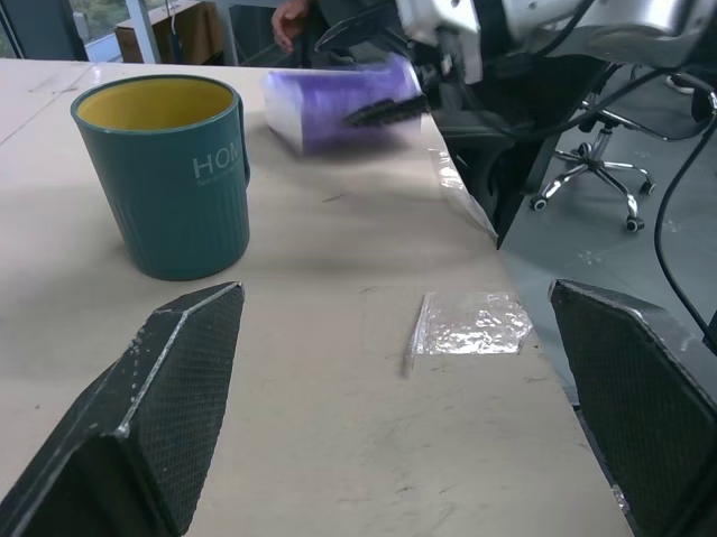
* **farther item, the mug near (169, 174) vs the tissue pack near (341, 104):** The tissue pack
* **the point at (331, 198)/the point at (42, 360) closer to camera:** The point at (42, 360)
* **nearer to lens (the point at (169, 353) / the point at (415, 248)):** The point at (169, 353)
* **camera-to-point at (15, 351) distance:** 8.4 in
